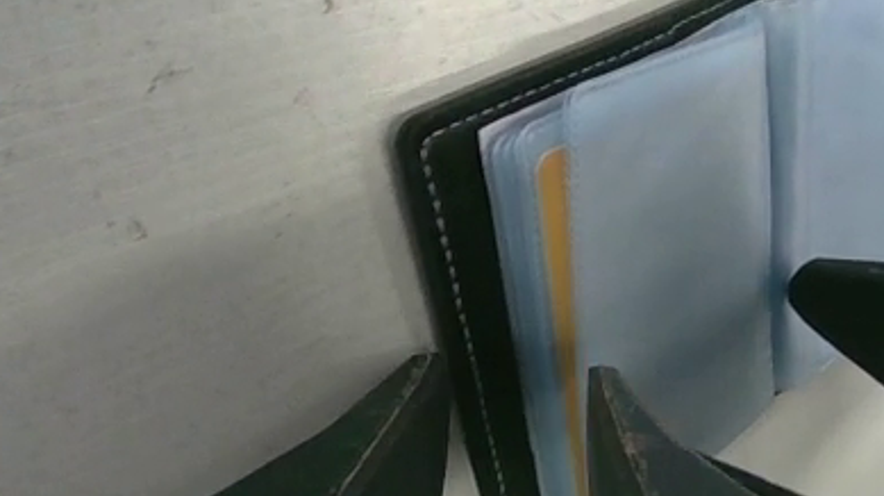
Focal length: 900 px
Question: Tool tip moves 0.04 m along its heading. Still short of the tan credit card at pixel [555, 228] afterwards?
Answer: No

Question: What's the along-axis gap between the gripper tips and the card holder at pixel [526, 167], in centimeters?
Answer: Depth-wise, along the approach, the card holder at pixel [526, 167] lies in front of the fingers by 2.3 cm.

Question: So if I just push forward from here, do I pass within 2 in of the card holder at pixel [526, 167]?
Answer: Yes

